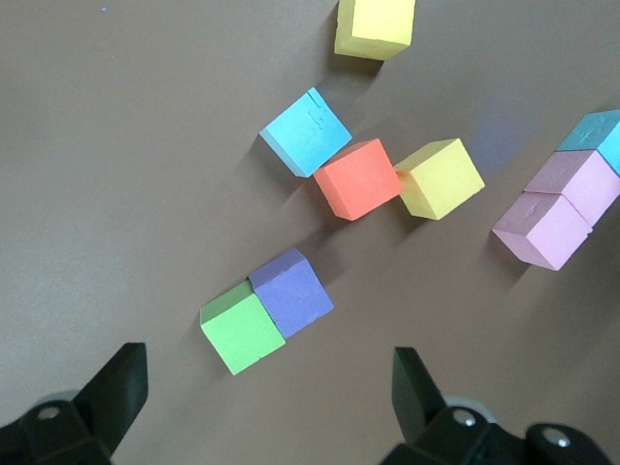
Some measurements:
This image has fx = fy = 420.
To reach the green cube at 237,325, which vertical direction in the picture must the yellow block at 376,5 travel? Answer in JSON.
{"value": "down"}

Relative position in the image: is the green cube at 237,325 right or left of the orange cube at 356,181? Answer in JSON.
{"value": "left"}

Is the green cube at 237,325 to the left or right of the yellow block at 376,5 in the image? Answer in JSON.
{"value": "left"}

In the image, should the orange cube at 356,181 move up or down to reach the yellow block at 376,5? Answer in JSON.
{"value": "up"}

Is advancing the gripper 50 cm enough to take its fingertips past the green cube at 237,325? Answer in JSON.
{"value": true}

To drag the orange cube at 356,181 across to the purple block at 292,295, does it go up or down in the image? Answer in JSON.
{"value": "down"}

